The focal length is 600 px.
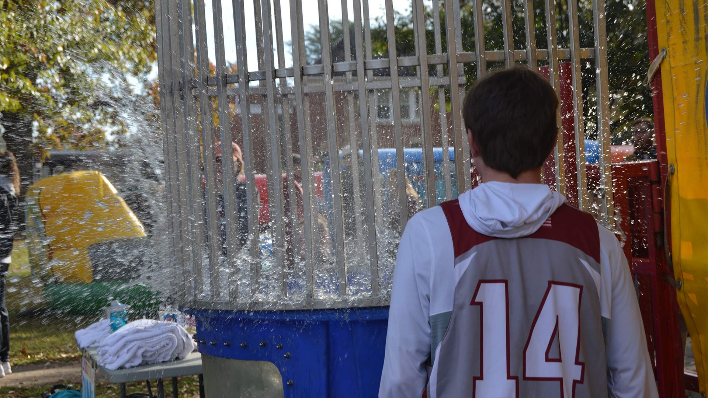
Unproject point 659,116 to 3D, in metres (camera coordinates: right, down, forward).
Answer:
(1.19, -0.32, 2.35)

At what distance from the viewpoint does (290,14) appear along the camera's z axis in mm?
2305

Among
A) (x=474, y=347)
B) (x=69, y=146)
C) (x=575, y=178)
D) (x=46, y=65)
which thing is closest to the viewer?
(x=474, y=347)

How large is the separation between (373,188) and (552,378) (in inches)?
38.8

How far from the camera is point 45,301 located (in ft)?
32.2

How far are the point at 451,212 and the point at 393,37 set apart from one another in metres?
0.96

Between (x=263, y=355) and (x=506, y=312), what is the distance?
124 cm

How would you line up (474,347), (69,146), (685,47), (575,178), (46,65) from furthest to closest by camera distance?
(69,146) → (46,65) → (575,178) → (685,47) → (474,347)

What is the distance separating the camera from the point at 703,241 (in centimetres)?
210

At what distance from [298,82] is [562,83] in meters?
1.38

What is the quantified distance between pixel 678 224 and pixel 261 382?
172 centimetres

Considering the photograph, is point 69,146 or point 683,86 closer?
point 683,86

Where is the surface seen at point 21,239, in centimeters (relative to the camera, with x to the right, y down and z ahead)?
(-590, 72, 1066)

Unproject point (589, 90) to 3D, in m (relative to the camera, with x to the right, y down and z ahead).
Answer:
(3.06, -1.42, 7.82)

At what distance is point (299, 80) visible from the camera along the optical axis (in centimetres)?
226

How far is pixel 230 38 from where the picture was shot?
2.54 metres

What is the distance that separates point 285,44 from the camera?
2.44 m

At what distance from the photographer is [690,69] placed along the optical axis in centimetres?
214

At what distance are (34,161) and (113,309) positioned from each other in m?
9.94

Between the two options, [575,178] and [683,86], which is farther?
[575,178]

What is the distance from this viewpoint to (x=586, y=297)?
1.49 meters

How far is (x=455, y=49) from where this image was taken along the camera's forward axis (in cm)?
227
